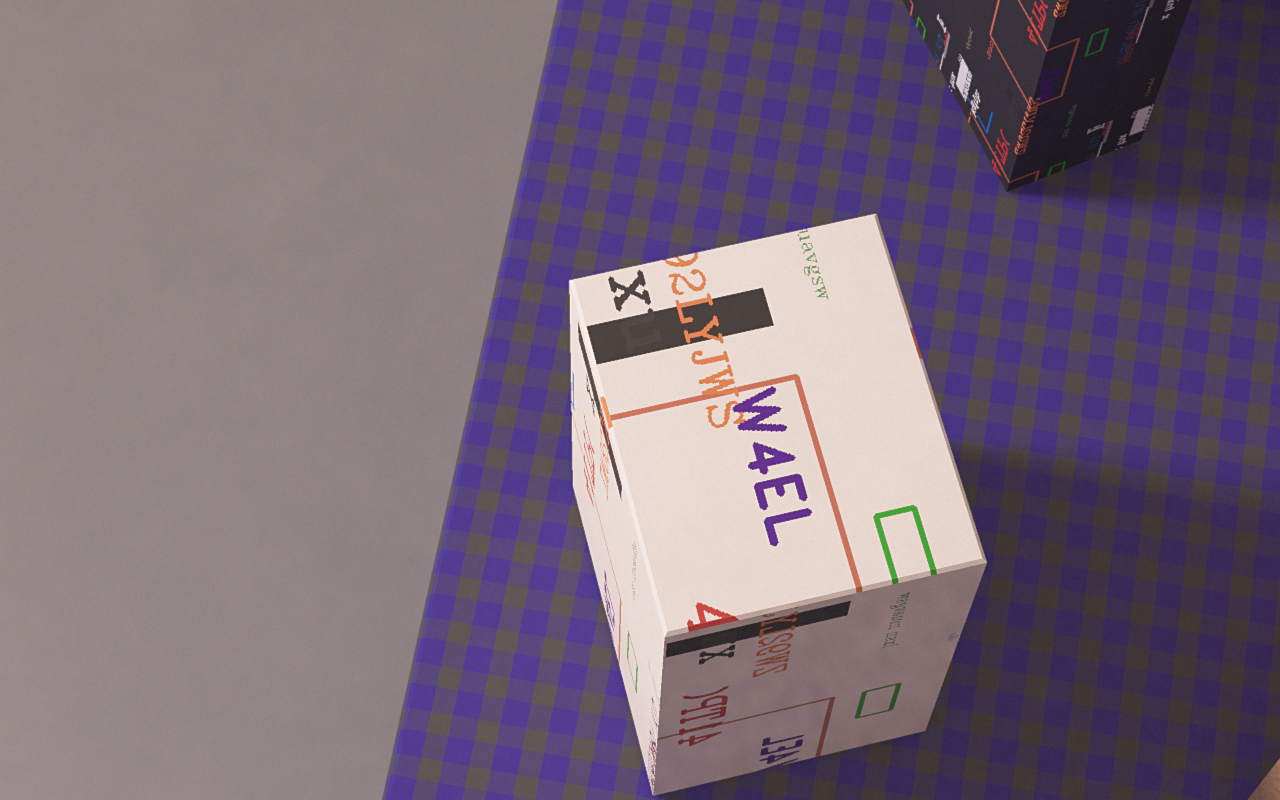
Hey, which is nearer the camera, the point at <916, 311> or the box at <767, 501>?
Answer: box at <767, 501>
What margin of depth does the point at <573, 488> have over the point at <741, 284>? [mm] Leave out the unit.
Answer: 104
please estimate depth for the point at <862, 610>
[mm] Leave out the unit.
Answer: 564
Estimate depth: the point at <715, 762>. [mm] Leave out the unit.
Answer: 639
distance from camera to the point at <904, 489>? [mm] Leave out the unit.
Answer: 561
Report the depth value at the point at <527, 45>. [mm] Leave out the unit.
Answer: 1696
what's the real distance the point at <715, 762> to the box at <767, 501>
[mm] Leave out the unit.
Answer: 101
